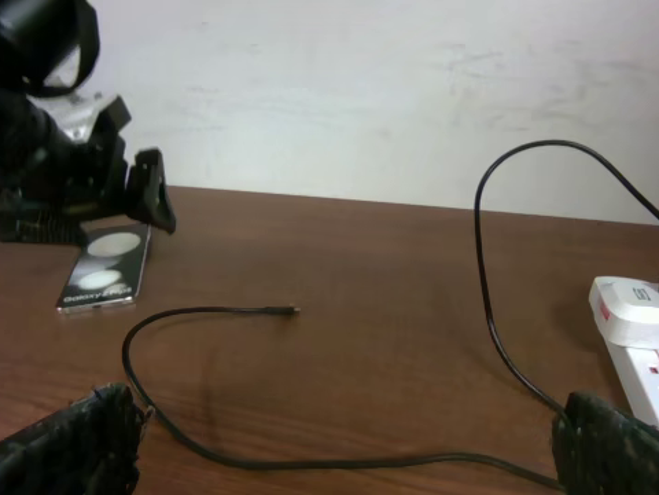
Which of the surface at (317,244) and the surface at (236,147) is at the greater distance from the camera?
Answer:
The surface at (236,147)
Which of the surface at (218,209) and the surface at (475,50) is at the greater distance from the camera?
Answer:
The surface at (218,209)
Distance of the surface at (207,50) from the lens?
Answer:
About 59.5 cm
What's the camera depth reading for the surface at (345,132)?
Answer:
About 60.1 cm
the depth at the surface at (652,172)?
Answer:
About 52.6 cm
